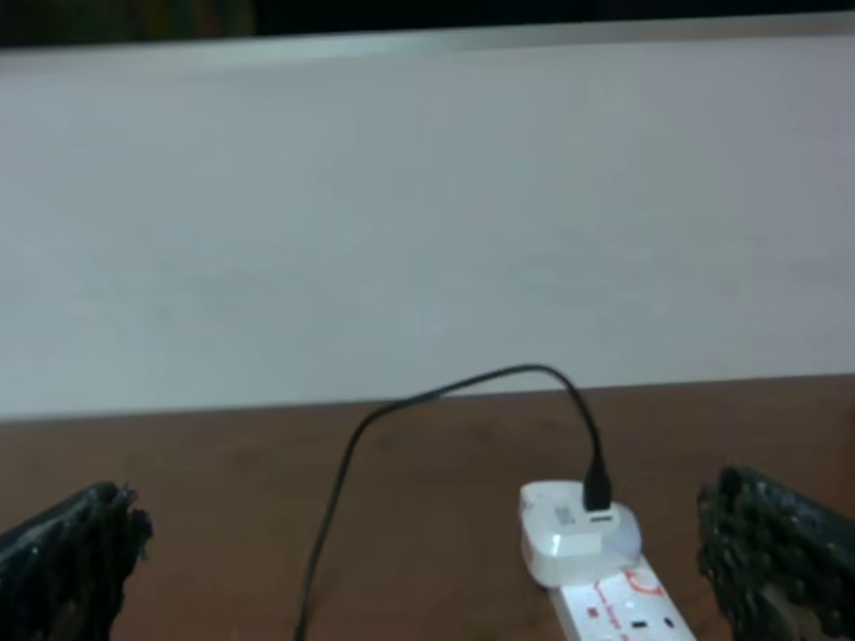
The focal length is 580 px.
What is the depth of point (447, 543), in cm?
42.0
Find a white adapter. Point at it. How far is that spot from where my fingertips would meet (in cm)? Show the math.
Where the fingertips would meet: at (404, 529), depth: about 9.5 cm
White adapter: at (579, 543), depth: about 33.7 cm
Forward = object depth - fingertip depth = 33.7 - 9.5 = 24.2 cm
Right of the fingertips: about 10.2 cm
Down from the fingertips: about 9.8 cm
Straight-line distance = sqrt(forward^2 + right^2 + down^2) = sqrt(24.2^2 + 10.2^2 + 9.8^2) = 28.0 cm
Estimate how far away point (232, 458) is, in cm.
54.9
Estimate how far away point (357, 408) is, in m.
0.628
